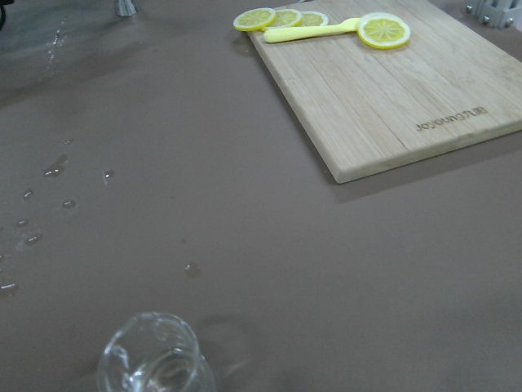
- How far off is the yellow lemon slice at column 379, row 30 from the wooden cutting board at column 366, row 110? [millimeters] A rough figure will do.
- About 140 millimetres
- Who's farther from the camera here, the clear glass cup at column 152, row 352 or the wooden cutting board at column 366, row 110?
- The wooden cutting board
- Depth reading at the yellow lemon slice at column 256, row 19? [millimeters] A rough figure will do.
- About 497 millimetres
